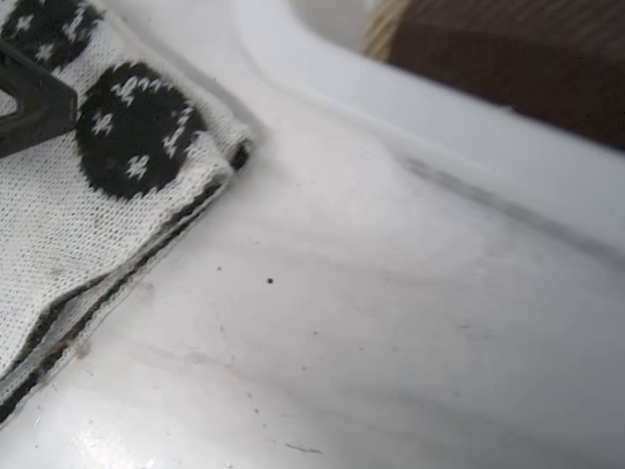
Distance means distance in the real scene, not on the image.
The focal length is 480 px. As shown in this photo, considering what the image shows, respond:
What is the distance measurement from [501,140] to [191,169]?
0.406ft

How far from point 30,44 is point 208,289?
154 mm

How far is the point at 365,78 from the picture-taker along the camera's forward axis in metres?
0.118

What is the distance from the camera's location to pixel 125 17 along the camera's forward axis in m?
0.264

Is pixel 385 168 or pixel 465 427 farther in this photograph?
pixel 385 168

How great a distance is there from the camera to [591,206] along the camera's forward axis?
0.103 metres

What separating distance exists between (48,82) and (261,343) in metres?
0.133

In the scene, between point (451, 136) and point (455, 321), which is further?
point (455, 321)

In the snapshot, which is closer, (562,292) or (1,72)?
(1,72)

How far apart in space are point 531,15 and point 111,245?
15.5 cm

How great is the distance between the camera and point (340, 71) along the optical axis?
11.9 cm

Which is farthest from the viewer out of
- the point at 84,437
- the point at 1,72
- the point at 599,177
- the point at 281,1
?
the point at 84,437

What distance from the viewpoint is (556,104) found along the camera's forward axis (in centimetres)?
11.1

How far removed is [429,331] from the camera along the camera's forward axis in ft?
0.643

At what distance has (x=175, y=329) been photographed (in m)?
0.205

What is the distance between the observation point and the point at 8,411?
0.639ft

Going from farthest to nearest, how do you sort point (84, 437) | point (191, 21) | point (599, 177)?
point (191, 21)
point (84, 437)
point (599, 177)

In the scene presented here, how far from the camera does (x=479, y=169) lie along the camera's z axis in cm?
10.8

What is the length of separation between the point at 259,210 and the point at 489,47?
121 millimetres

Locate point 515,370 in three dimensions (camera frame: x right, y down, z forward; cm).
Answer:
(6.5, 4.4, 18.9)

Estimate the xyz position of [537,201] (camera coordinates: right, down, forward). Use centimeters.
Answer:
(3.8, -0.5, 10.6)

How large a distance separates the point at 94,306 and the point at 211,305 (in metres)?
0.055

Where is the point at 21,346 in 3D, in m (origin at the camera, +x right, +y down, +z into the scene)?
(-0.126, 0.045, 0.180)
